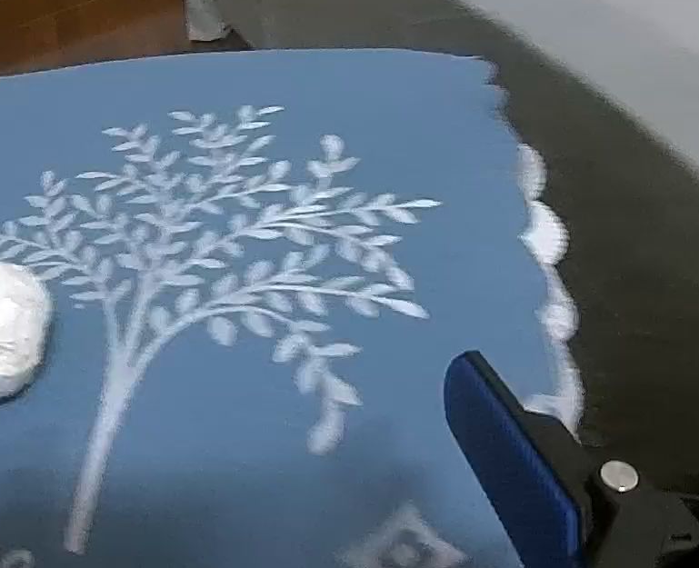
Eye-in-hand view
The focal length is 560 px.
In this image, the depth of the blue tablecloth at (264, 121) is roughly 27 centimeters.
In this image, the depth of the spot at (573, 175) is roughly 48 centimeters.
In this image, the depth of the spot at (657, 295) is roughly 42 centimeters.
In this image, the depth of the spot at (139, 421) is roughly 17 centimeters.
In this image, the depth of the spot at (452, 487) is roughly 16 centimeters.
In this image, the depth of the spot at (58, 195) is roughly 24 centimeters.
